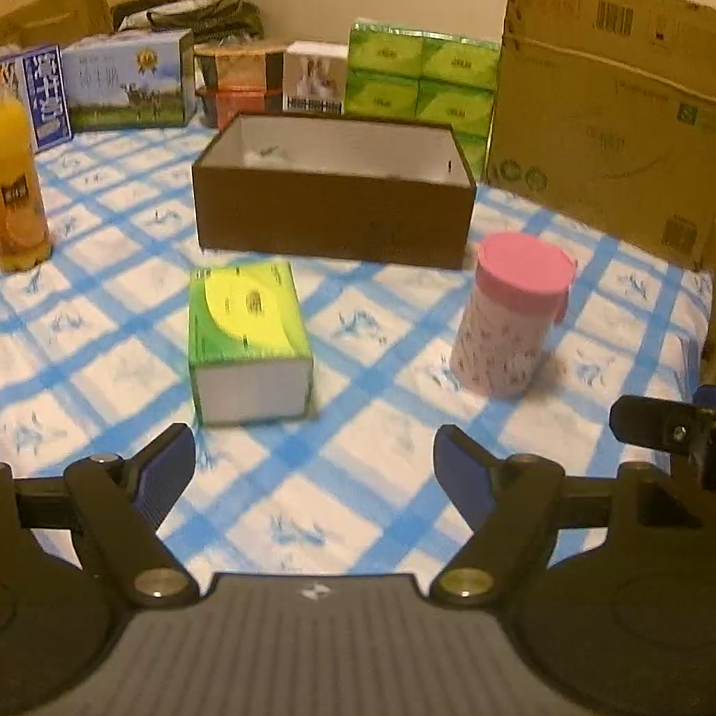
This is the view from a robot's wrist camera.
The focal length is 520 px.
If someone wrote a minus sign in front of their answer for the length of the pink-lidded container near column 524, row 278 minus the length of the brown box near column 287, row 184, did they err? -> no
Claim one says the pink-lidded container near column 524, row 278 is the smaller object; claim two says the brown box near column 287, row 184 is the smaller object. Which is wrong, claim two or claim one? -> claim two
